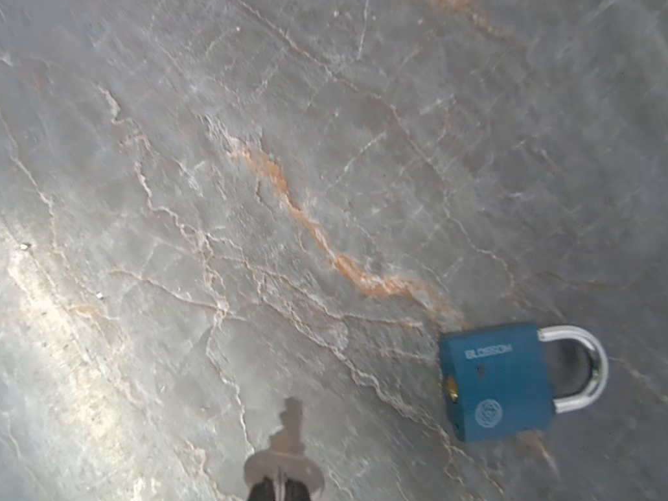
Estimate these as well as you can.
Can you tell how far the padlock located at (x=494, y=367) is from the camera (centimetres)? Number only.
16.3
Could you tell me how long the padlock located at (x=494, y=367) is in the real world (centimetres)? Number only.
6.6
